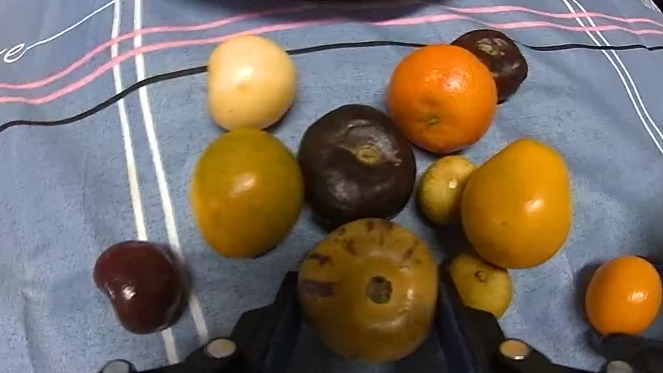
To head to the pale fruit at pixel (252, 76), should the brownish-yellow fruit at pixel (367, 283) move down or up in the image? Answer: up
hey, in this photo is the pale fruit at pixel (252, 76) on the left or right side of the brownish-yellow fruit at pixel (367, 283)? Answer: left
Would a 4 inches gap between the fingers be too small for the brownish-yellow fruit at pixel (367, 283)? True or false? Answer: false
